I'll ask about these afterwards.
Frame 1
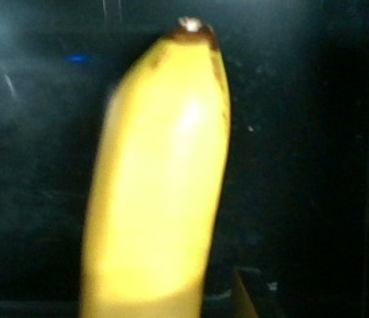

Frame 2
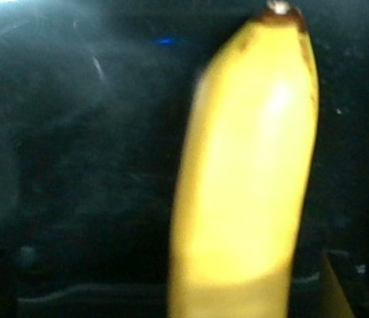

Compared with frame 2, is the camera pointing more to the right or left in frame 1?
right
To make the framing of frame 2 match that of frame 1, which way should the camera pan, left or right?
right
